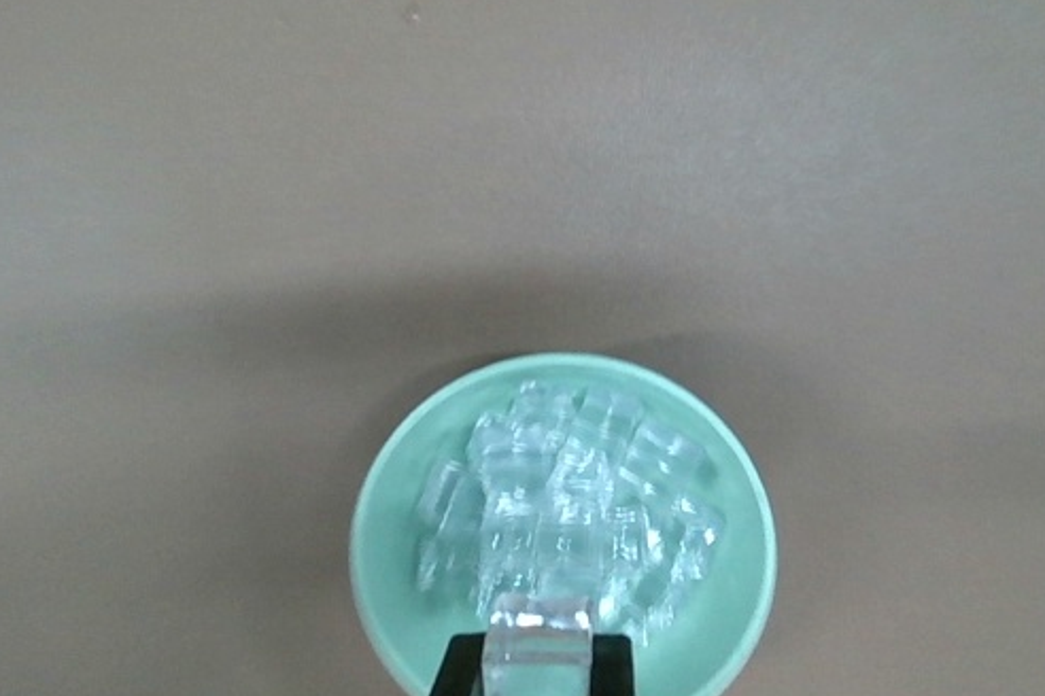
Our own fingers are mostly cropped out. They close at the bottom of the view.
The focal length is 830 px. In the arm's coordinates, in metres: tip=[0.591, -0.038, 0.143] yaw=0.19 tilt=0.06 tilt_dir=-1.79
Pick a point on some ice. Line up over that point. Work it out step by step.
Ice: at (572, 486)
Where the gripper would land: (539, 680)
Gap right in the picture ≈ 0.001 m
Gap up in the picture ≈ 0.002 m
Picture right, in the arm's axes = (cos(yaw), sin(yaw)) = (cos(0.19), sin(0.19)) = (0.982, 0.189)
Picture up, in the arm's axes = (-sin(yaw), cos(yaw)) = (-0.189, 0.982)
Move = gap right × picture right + gap up × picture up = 0.001 × (0.982, 0.189) + 0.002 × (-0.189, 0.982) = (0.001, 0.002) m
New position = tip + move = (0.591, -0.038) + (0.001, 0.002) = (0.592, -0.036) m
Distance to move = √(0.001² + 0.002²) = 0.002 m
Already lined up (within 0.02 m)? 0.002 < 0.02, so yes
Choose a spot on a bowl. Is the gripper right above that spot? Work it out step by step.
Bowl: at (733, 590)
Where the gripper would land: (539, 680)
Gap right in the picture ≈ 0.056 m
Gap up in the picture ≈ -0.030 m (measured parallel to the ground, though from here the point appears above the landing spot)
Picture right, in the arm's axes = (cos(yaw), sin(yaw)) = (cos(0.19), sin(0.19)) = (0.982, 0.189)
Picture up, in the arm's axes = (-sin(yaw), cos(yaw)) = (-0.189, 0.982)
Move = gap right × picture right + gap up × picture up = 0.056 × (0.982, 0.189) + (-0.030) × (-0.189, 0.982) = (0.061, -0.019) m
New position = tip + move = (0.591, -0.038) + (0.061, -0.019) = (0.652, -0.057) m
Distance to move = √(0.061² + (-0.019)²) = 0.064 m
Lined up (within 0.02 m)? 0.064 ≥ 0.02, so no
